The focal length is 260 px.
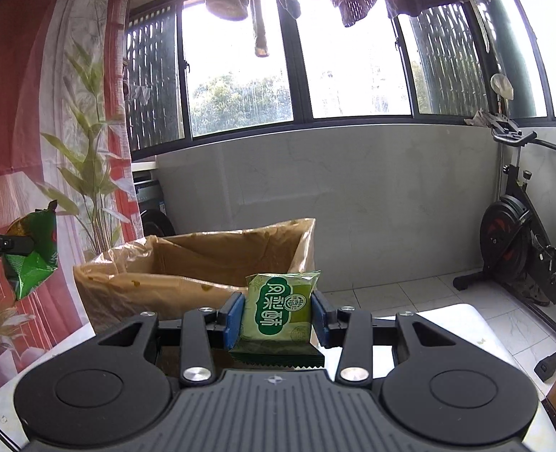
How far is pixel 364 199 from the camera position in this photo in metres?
1.477

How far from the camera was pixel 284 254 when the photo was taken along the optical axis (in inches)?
15.53

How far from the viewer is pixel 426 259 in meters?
1.532

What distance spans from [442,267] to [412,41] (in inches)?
61.93

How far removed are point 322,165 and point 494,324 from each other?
4.153ft

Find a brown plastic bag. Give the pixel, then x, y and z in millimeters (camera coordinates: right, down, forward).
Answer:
(190,267), at (-148, 69, 434)

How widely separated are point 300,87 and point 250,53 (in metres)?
0.399

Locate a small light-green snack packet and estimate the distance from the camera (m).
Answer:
[277,310], 0.119 m

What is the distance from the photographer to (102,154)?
70.2cm

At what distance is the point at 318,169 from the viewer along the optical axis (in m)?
1.457

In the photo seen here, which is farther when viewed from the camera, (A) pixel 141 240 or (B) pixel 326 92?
(B) pixel 326 92

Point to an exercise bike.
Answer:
(521, 239)

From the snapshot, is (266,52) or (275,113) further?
(275,113)

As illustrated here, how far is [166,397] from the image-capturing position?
0.045m

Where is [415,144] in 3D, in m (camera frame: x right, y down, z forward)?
(0.805, -0.484, 1.379)

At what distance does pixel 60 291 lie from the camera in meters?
0.518

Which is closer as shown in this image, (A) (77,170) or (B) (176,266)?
(B) (176,266)

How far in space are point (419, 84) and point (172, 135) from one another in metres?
1.702

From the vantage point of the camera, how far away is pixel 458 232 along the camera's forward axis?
1471mm

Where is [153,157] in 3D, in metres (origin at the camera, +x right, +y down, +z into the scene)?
(-0.764, -0.423, 1.488)
